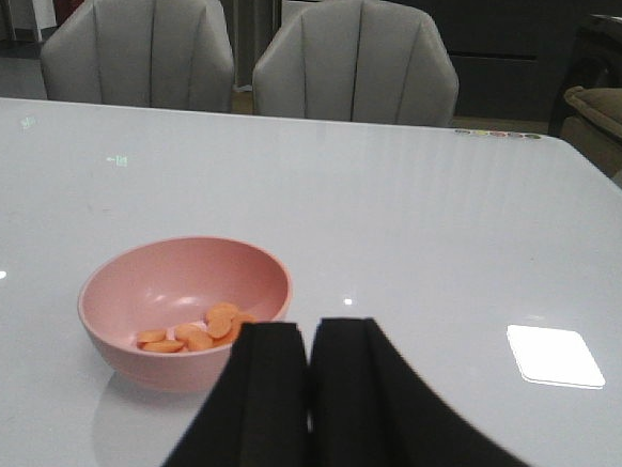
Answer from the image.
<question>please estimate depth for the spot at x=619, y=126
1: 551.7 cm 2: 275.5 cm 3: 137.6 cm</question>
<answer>3</answer>
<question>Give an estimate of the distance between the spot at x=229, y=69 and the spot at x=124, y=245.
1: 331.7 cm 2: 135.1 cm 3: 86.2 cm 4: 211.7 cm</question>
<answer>3</answer>
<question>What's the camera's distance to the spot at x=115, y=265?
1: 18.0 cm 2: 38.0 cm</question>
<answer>2</answer>
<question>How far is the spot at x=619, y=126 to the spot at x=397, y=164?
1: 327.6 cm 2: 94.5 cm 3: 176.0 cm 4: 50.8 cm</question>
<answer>2</answer>
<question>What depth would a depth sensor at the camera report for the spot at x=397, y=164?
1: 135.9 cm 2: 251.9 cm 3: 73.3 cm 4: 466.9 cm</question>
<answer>3</answer>
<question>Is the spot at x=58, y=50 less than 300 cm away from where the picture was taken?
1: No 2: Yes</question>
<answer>2</answer>
